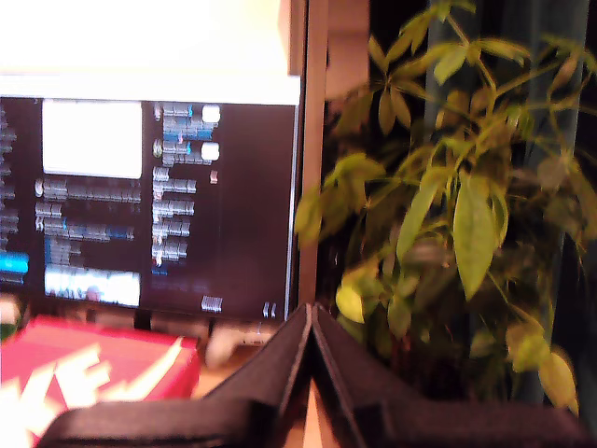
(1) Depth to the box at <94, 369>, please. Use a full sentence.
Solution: The distance between the lens and the box at <94, 369> is 45.6 cm.
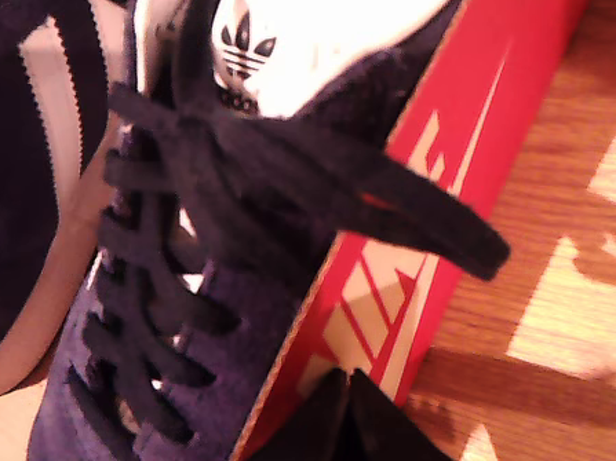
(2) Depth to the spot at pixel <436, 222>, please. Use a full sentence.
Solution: The distance between the lens and the spot at pixel <436, 222> is 10.9 cm.
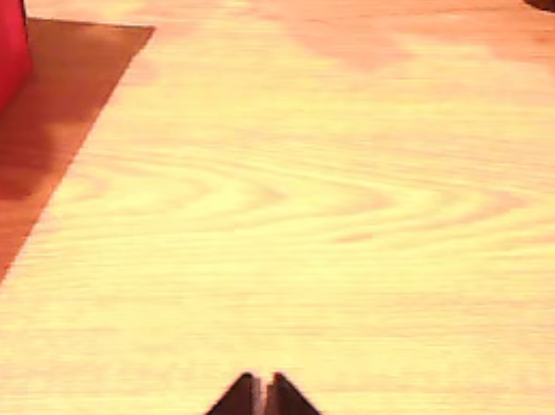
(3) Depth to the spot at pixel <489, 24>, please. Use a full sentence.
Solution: The distance between the lens and the spot at pixel <489, 24> is 46.3 cm.
